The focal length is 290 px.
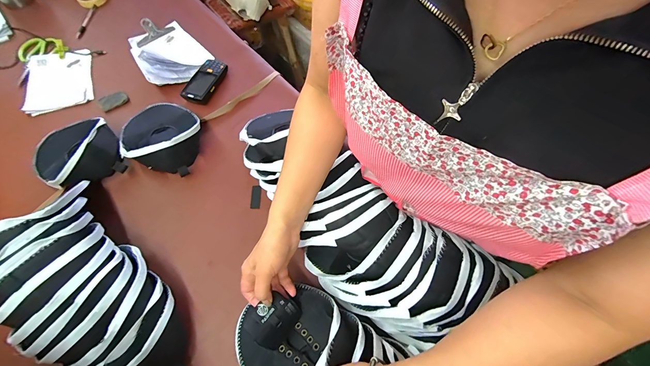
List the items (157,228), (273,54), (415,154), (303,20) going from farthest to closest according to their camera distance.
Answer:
(273,54) → (303,20) → (157,228) → (415,154)

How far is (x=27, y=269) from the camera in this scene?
41.7 centimetres

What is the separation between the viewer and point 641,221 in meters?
0.169

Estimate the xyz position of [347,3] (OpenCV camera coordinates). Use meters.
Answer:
(0.019, -0.150, 0.245)

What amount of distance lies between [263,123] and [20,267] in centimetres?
46.7

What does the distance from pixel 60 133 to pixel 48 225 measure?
1.189ft

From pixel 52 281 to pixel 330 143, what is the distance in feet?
1.442

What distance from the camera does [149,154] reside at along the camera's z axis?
23.73 inches

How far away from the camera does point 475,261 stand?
0.438 meters

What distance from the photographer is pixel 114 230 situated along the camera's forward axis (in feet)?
1.892

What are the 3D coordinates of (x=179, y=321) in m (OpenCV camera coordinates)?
(-0.263, 0.251, 0.528)

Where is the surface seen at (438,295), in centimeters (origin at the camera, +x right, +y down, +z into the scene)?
(16.6, 16.4, 42.8)

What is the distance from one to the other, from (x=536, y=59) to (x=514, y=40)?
0.062ft

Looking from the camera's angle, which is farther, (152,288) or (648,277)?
(152,288)

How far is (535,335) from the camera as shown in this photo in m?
0.283

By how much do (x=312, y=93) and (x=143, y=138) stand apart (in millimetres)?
472

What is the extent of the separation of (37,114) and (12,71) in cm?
19.1

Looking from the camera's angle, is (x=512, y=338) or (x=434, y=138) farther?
(x=512, y=338)

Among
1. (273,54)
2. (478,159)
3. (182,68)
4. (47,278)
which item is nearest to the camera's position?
(478,159)

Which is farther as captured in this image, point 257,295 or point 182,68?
point 182,68

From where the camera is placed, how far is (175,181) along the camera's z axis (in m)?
0.654

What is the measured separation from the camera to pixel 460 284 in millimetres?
418

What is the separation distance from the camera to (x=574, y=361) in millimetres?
271
